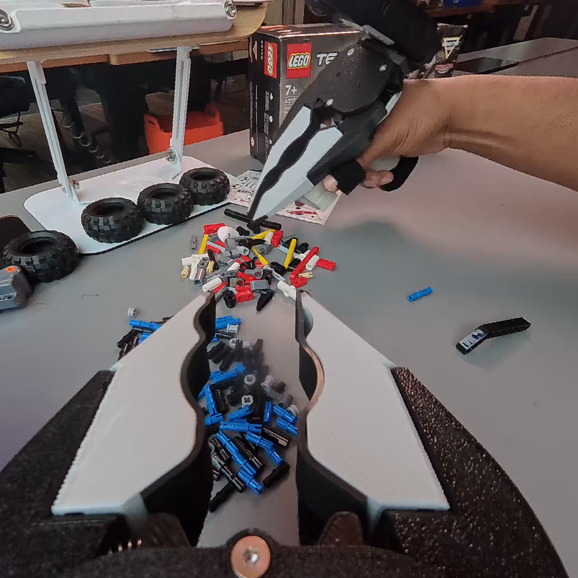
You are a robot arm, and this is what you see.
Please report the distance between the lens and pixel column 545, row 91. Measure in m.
About 0.308 m
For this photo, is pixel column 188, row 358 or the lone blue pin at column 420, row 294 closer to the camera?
Pixel column 188, row 358
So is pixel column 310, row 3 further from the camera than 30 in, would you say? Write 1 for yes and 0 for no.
0
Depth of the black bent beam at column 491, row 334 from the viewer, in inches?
About 10.1 in
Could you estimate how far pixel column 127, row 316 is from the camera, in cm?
About 26.3 cm
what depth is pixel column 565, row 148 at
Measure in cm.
About 30.8 cm
